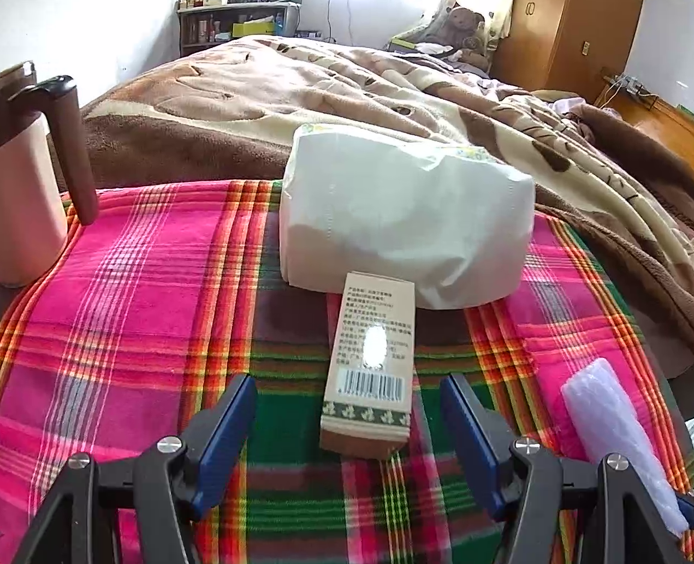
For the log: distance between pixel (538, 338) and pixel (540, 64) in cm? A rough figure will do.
approximately 203 cm
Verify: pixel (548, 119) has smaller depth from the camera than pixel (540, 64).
yes
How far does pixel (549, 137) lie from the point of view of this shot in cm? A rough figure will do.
approximately 57 cm
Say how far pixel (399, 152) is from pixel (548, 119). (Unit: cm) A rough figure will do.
approximately 85 cm
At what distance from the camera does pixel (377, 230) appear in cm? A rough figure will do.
approximately 15 cm
